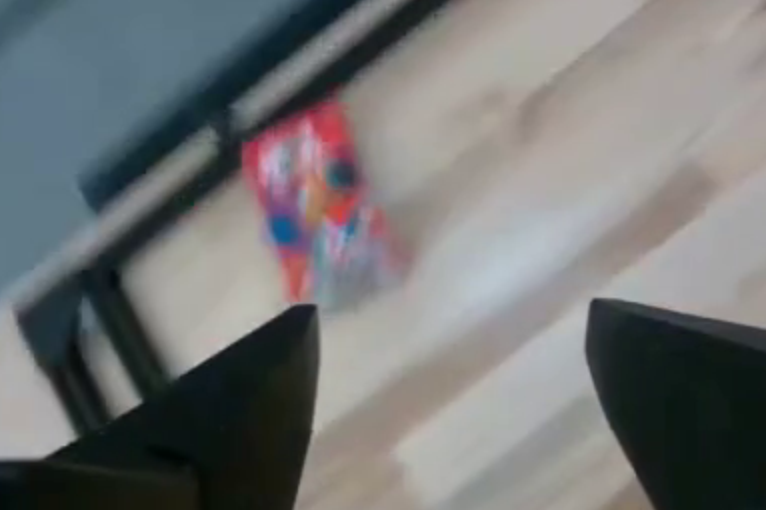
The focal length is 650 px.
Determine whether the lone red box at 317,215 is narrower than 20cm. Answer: yes
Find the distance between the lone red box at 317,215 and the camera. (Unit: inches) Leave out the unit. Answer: 17
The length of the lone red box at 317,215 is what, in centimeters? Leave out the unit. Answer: 13
